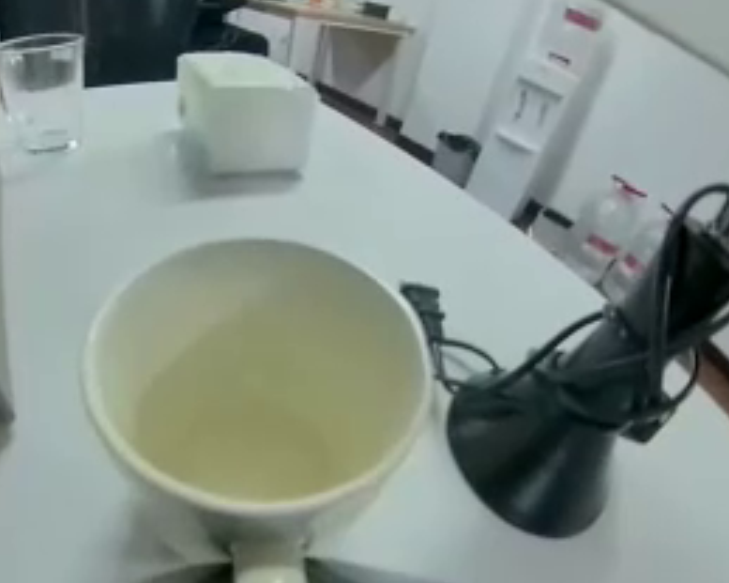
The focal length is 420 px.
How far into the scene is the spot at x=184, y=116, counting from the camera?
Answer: 38.6 centimeters.
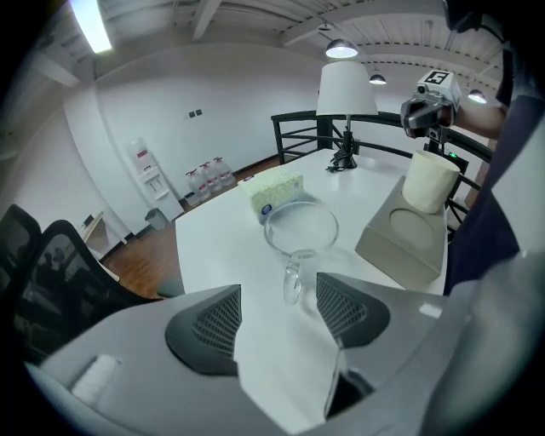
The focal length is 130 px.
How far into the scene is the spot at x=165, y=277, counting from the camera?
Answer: 101.8 centimeters.
